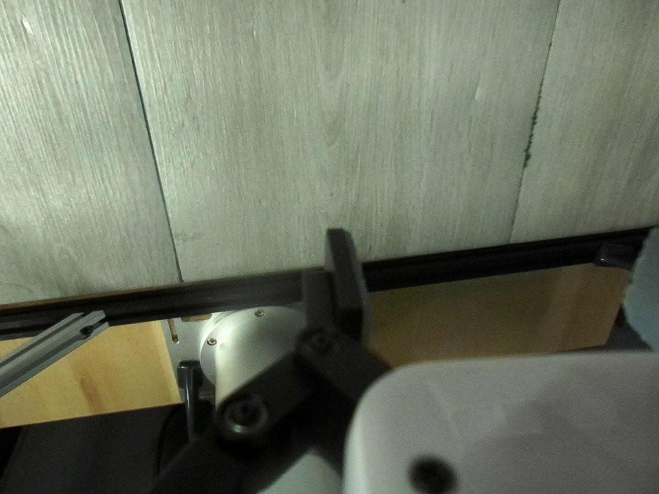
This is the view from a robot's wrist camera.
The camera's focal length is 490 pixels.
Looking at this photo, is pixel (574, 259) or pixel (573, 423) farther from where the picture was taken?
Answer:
pixel (574, 259)
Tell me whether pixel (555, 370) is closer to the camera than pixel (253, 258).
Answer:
yes
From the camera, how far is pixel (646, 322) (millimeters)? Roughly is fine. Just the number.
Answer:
151
